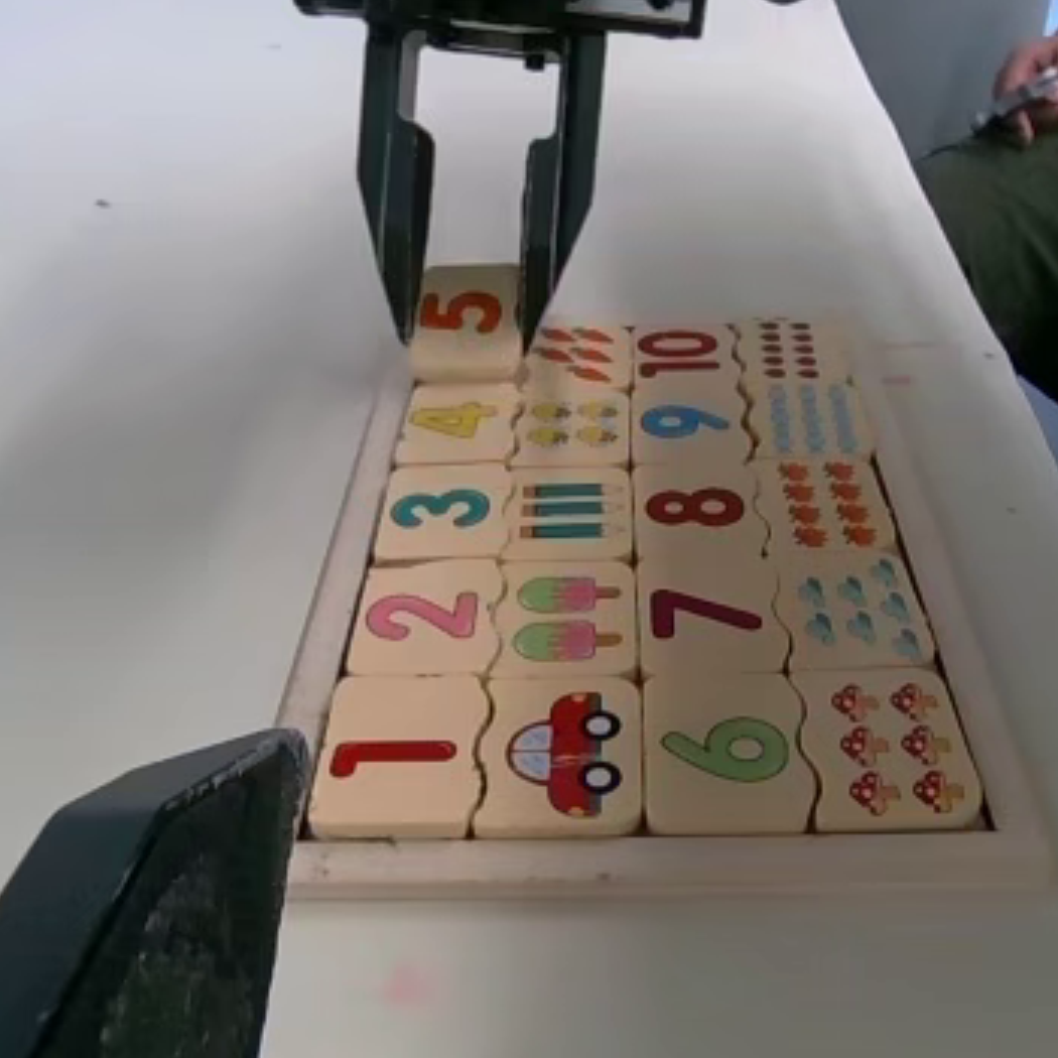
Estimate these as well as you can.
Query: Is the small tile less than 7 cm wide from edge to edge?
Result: Yes
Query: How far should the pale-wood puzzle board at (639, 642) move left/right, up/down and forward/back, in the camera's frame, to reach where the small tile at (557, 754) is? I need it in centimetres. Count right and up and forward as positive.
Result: (-1.5, -1.9, -2.2)
